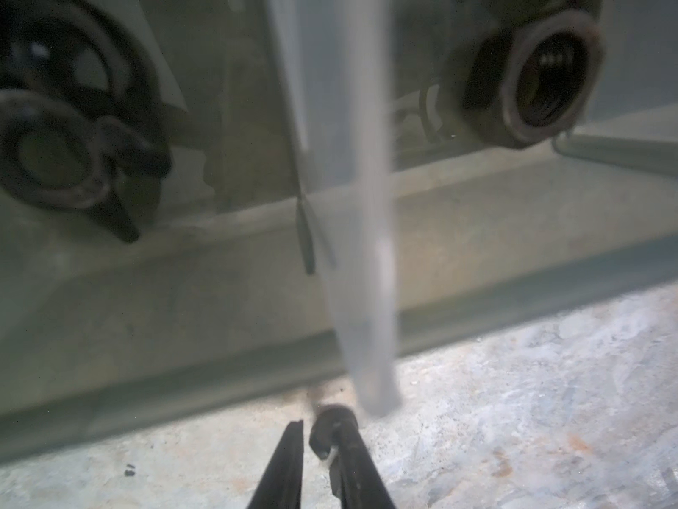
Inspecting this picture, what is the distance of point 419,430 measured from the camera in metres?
0.123

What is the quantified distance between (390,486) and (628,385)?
0.121 meters

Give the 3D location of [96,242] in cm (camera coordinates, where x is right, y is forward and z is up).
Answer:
(-5.7, 6.3, 0.3)

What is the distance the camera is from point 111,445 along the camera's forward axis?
92 millimetres

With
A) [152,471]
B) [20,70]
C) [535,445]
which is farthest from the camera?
[535,445]

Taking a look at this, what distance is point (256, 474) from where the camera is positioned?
4.48 inches

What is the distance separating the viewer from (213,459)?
0.105 metres

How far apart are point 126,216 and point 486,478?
19.8 centimetres

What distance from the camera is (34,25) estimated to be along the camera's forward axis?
0.044 m

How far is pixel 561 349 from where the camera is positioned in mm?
118

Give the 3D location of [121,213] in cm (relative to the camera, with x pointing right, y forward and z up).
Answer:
(-4.4, 5.6, 0.8)

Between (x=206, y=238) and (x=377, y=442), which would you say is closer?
(x=206, y=238)

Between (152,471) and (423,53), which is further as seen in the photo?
(152,471)

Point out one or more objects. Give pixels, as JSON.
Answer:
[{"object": "black nut", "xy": [327, 429]}]

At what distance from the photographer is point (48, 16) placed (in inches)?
1.73

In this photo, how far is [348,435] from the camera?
3.17 inches

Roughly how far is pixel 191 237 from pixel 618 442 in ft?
0.778

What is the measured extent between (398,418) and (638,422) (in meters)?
0.143
